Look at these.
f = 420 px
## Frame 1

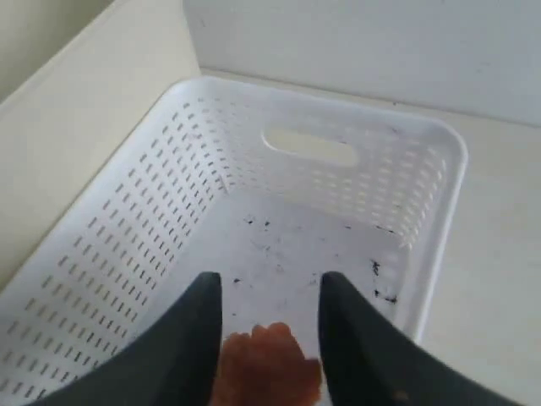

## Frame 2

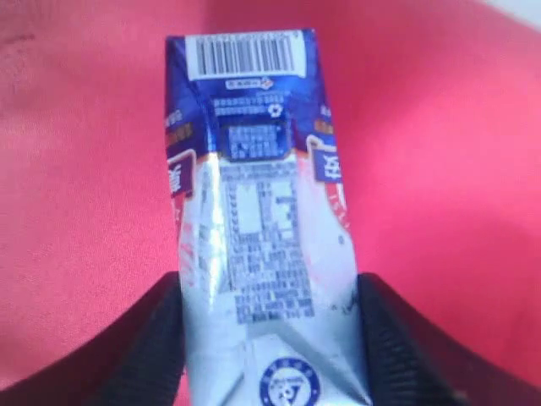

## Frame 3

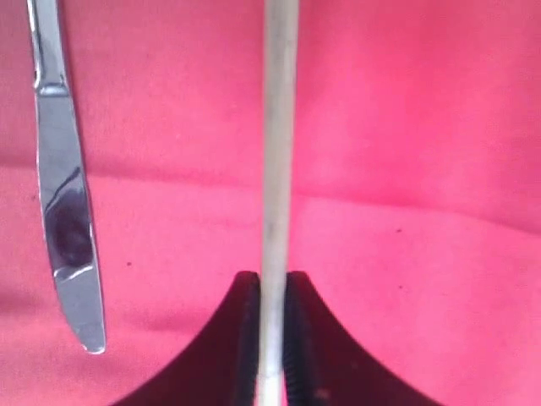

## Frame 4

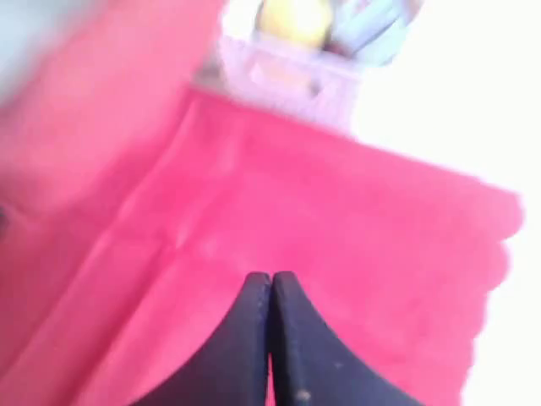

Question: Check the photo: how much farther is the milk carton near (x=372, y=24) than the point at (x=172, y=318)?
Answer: Approximately 59 millimetres.

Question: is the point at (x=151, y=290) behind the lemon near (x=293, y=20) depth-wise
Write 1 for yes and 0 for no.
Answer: 0

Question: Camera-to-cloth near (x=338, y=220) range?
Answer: Looks like 303 millimetres.

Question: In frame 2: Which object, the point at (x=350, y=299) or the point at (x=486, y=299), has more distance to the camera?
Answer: Looks like the point at (x=486, y=299).

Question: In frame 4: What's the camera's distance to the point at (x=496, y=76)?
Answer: About 374 millimetres.

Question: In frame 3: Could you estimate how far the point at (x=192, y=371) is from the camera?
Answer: It's 70 millimetres away.

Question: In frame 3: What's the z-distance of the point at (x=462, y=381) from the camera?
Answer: Somewhere near 185 millimetres.

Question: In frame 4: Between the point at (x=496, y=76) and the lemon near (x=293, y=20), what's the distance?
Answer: Best guess: 188 millimetres.

